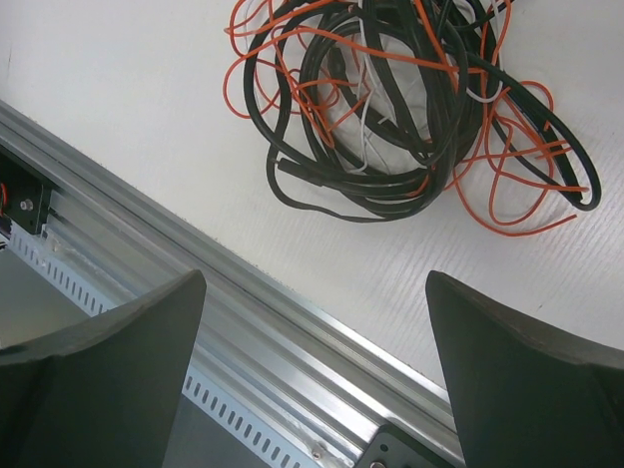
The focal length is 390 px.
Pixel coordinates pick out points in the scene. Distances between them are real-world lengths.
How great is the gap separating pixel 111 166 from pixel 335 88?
0.24m

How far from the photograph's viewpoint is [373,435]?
0.30 meters

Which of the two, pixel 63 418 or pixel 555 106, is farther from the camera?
pixel 555 106

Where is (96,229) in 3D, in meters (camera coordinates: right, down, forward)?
(-0.225, -0.005, 0.406)

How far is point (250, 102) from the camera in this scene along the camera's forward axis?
20.9cm

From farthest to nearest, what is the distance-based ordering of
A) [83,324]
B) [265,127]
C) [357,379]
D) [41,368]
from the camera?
[357,379]
[265,127]
[83,324]
[41,368]

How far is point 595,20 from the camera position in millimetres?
206

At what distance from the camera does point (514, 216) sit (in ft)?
0.78

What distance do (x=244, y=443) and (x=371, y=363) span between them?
16.1cm

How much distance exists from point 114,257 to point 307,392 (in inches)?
9.40

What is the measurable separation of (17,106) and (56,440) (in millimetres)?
488

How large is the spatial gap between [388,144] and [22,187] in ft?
1.33

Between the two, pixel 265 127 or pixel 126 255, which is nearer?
pixel 265 127

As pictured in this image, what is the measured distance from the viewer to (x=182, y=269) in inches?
14.29

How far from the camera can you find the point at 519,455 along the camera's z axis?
3.21 inches

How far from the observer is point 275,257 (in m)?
0.32

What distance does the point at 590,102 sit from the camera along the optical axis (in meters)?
0.21

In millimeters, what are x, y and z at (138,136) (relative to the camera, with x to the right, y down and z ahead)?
(-160, -90, 359)

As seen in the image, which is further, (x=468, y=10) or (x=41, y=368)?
(x=468, y=10)

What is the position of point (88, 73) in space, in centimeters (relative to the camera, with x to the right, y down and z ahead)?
(-21.4, -15.4, 37.3)

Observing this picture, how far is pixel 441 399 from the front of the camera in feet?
0.92

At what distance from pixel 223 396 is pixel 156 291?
284 mm

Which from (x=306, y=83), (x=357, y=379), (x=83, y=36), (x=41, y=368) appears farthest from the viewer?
(x=83, y=36)
